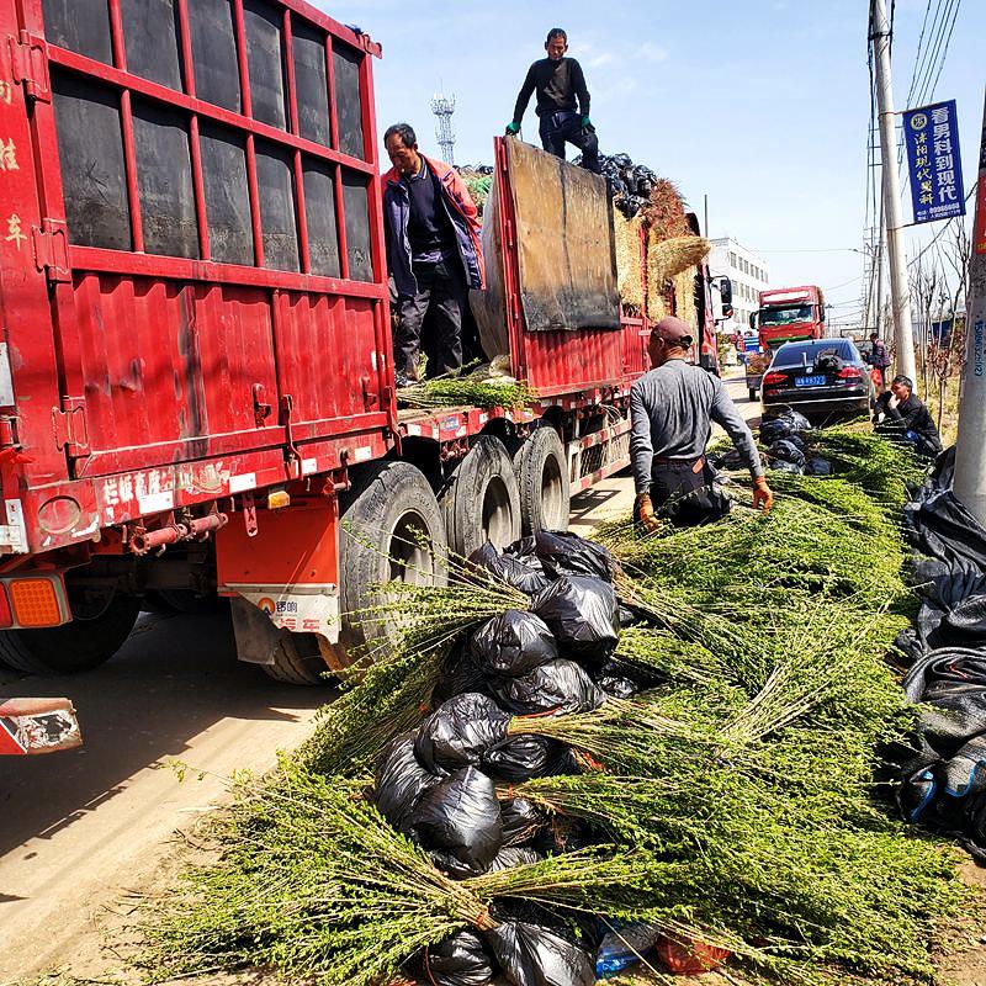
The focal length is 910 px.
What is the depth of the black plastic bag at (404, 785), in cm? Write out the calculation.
Opposite edges: (418, 730), (372, 800)
Actual size ≈ 28.2 cm
Size in pixels = √((418 − 372)² + (800 − 730)²) = 84 px
Depth = focal length × actual size / size in pixels = 910 × 28.2 / 84 = 305.5 cm
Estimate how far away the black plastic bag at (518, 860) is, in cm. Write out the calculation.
Opposite edges: (490, 868), (541, 857)
Actual size ≈ 16.8 cm
Size in pixels = √((541 − 490)² + (868 − 857)²) = 52 px
Depth = focal length × actual size / size in pixels = 910 × 16.8 / 52 = 294.0 cm
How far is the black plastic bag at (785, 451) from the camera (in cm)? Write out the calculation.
Opposite edges: (768, 447), (805, 457)
Actual size ≈ 37.2 cm
Size in pixels = √((805 − 768)² + (457 − 447)²) = 38 px
Depth = focal length × actual size / size in pixels = 910 × 37.2 / 38 = 890.8 cm
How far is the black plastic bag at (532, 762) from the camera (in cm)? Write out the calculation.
Opposite edges: (483, 770), (569, 748)
Actual size ≈ 29.9 cm
Size in pixels = √((569 − 483)² + (770 − 748)²) = 89 px
Depth = focal length × actual size / size in pixels = 910 × 29.9 / 89 = 305.7 cm
